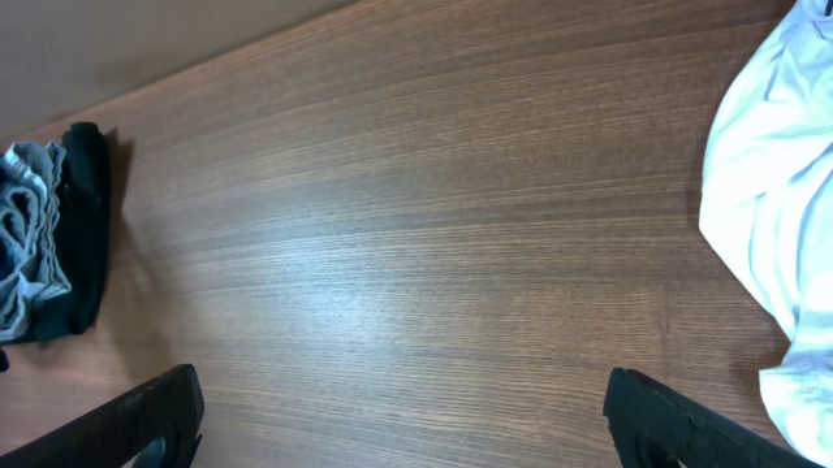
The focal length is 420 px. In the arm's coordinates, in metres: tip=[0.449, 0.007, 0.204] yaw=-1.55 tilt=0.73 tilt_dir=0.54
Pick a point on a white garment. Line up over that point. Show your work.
White garment: pixel (768, 195)
Where the gripper would land: (540, 339)
Offset right in the picture ≈ 0.134 m
Offset up in the picture ≈ 0.085 m
Picture right, in the arm's axes = (cos(yaw), sin(yaw)) = (cos(-1.55), sin(-1.55)) = (0.021, -1.000)
Picture up, in the arm's axes = (-sin(yaw), cos(yaw)) = (1.000, 0.021)
Move = offset right × picture right + offset up × picture up = 0.134 × (0.021, -1.000) + 0.085 × (1.000, 0.021) = (0.088, -0.132) m
Goal = tip + move = (0.449, 0.007) + (0.088, -0.132) = (0.537, -0.125) m
Distance to move = √(0.088² + (-0.132)²) = 0.159 m
Lined up before moving (within 0.02 m)? 0.159 ≥ 0.02, so no
